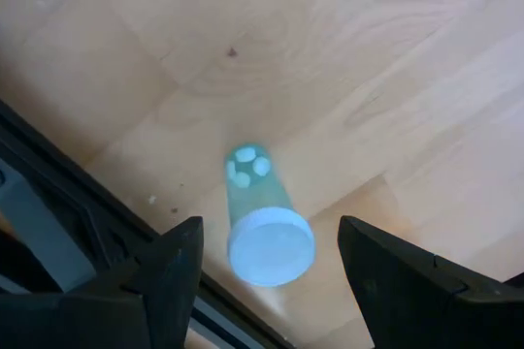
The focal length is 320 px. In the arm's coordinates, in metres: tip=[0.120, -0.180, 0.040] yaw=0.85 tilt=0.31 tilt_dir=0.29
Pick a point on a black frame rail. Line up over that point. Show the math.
Black frame rail: at (31, 223)
Where the gripper would land: (266, 232)
Gap right in the picture: about -0.080 m
Gap up in the picture: about 0.002 m
Picture right, in the arm's axes = (cos(yaw), sin(yaw)) = (cos(0.85), sin(0.85)) = (0.660, 0.751)
Picture up, in the arm's axes = (-sin(yaw), cos(yaw)) = (-0.751, 0.660)
Move = gap right * picture right + gap up * picture up = -0.080 * (0.660, 0.751) + 0.002 * (-0.751, 0.660) = (-0.054, -0.059) m
Target = tip + move = (0.120, -0.180) + (-0.054, -0.059) = (0.066, -0.239) m
Length of the move = sqrt((-0.054)^2 + (-0.059)^2) = 0.080 m
Lined up already (within 0.02 m)? 0.080 >= 0.02, so no
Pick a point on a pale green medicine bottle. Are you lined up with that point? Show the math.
Pale green medicine bottle: at (258, 218)
Where the gripper would land: (266, 232)
Gap right in the picture: about -0.006 m
Gap up in the picture: about 0.013 m
Picture right, in the arm's axes = (cos(yaw), sin(yaw)) = (cos(0.85), sin(0.85)) = (0.660, 0.751)
Picture up, in the arm's axes = (-sin(yaw), cos(yaw)) = (-0.751, 0.660)
Move = gap right * picture right + gap up * picture up = -0.006 * (0.660, 0.751) + 0.013 * (-0.751, 0.660) = (-0.014, 0.004) m
Target = tip + move = (0.120, -0.180) + (-0.014, 0.004) = (0.106, -0.176) m
Length of the move = sqrt((-0.014)^2 + 0.004^2) = 0.015 m
Lined up (within 0.02 m)? 0.015 < 0.02, so yes
